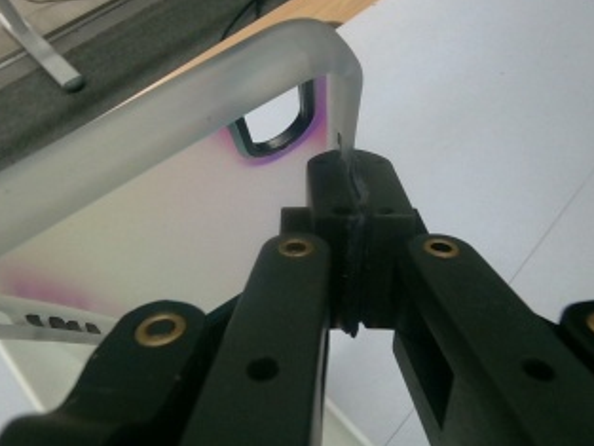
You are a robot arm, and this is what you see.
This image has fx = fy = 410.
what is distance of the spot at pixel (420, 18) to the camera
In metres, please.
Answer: 0.465 metres
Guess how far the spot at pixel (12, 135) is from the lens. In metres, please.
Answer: 1.291 metres
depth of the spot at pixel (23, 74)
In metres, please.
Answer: 1.426 metres
